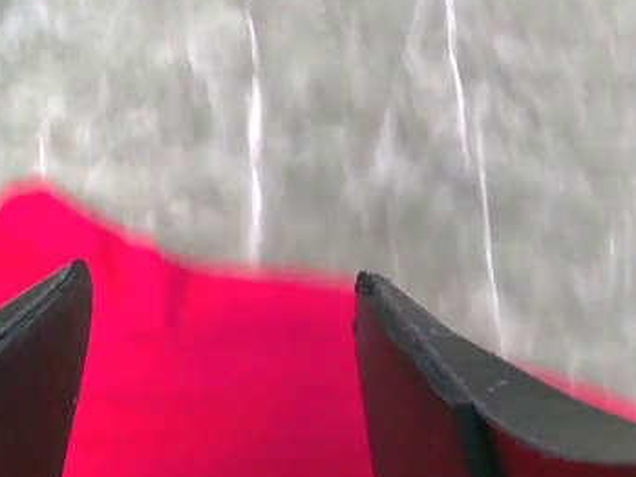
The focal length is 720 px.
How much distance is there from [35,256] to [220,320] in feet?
0.263

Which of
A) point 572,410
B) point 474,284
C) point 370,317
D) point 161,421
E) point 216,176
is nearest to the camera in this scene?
point 572,410

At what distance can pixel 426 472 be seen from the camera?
95 mm

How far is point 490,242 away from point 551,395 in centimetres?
25.3

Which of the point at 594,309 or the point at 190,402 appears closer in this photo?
the point at 190,402

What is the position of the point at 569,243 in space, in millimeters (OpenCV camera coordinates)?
(117, 2, 348)

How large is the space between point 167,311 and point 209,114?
8.8cm

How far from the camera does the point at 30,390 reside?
10.8 centimetres

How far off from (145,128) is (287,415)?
0.445 ft

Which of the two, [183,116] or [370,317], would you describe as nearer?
[370,317]

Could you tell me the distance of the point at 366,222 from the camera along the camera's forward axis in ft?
1.061

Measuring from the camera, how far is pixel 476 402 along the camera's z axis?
0.085m

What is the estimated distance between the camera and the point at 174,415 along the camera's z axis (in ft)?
0.950

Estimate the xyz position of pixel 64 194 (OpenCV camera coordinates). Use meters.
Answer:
(-0.106, -0.018, 0.290)

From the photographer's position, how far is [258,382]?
30.0cm

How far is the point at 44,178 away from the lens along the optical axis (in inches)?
11.37

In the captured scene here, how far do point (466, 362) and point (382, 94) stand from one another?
0.248m

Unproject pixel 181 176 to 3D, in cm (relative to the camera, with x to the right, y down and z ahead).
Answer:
(-5.9, -2.7, 30.4)

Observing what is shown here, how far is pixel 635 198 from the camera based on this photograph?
0.360m

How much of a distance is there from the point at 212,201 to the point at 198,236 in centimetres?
1.6

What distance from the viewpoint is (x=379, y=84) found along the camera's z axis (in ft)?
1.093

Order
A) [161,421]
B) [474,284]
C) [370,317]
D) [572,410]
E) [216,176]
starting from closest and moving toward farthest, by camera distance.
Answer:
[572,410] → [370,317] → [161,421] → [216,176] → [474,284]

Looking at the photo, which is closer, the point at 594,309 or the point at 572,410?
the point at 572,410
